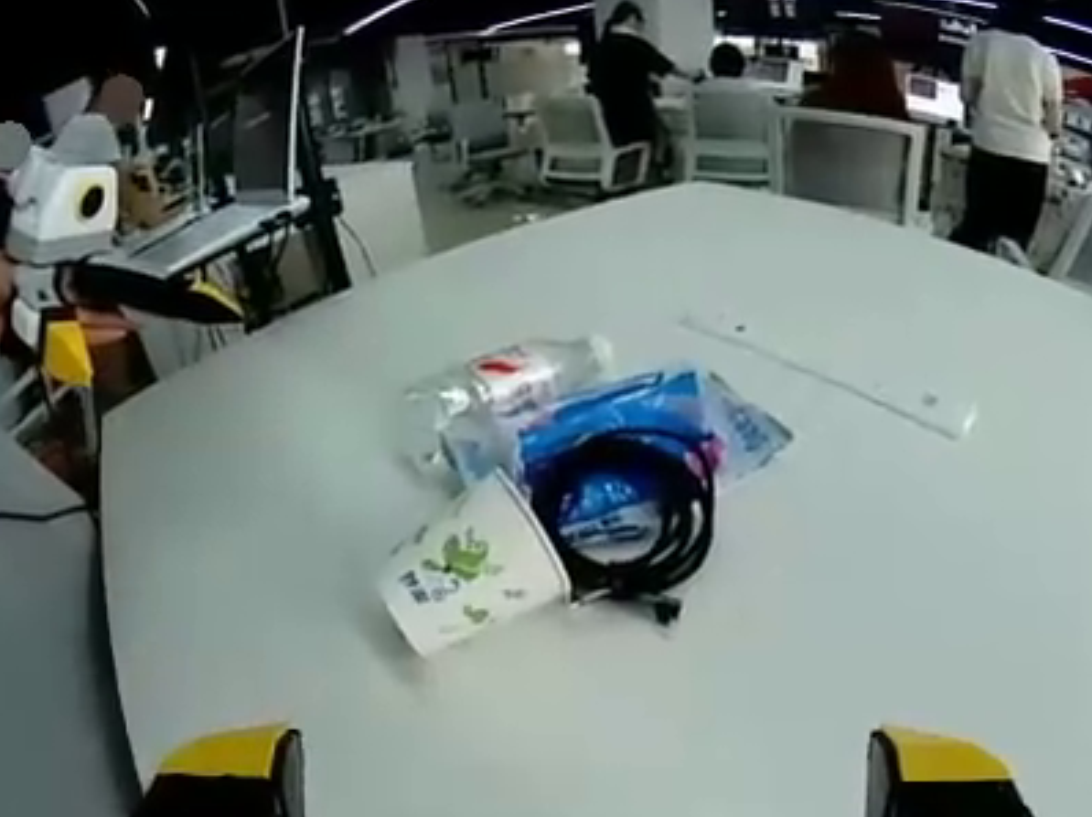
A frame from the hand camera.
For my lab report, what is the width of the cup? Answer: 5.6 centimeters
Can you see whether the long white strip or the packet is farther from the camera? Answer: the long white strip
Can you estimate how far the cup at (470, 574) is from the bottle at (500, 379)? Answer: 17.9 centimeters
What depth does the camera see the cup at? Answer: 25.9 centimeters
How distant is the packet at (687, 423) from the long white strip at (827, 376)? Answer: 18.0 centimeters
